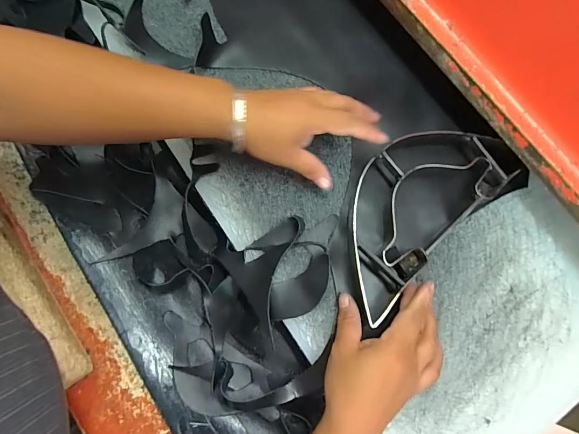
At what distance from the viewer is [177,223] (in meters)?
0.415

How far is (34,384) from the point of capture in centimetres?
24.2

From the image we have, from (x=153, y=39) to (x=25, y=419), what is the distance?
405mm

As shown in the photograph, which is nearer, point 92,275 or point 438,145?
point 92,275

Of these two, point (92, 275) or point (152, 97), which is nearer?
point (152, 97)

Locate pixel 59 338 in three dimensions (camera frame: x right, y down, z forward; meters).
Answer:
(-0.224, 0.119, 0.351)

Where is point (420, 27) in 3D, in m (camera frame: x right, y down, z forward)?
(0.142, -0.207, 0.392)

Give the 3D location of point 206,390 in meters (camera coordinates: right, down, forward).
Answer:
(-0.085, 0.178, 0.370)

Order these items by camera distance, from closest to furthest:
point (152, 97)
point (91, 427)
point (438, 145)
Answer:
point (152, 97), point (91, 427), point (438, 145)

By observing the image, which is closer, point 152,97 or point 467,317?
point 152,97

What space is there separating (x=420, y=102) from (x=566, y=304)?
0.284m

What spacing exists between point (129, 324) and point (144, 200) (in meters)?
0.140

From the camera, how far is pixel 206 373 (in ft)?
1.240

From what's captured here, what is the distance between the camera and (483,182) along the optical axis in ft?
1.293

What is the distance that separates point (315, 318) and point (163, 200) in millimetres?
218

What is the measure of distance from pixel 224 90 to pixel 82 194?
0.209 meters

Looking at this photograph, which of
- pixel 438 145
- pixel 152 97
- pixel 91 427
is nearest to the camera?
pixel 152 97

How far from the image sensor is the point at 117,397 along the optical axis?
1.191 ft

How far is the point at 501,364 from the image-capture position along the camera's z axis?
370 millimetres

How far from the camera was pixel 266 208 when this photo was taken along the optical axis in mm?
398

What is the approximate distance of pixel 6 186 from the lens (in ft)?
1.323

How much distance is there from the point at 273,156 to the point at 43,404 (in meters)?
0.264

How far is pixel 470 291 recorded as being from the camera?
388 mm
